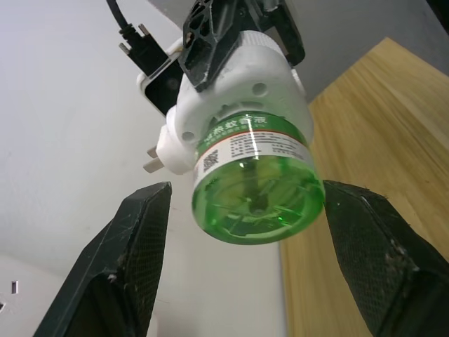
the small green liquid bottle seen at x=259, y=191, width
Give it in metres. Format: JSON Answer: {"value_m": 0.038}
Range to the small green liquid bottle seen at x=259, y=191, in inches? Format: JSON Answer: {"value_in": 3.4}
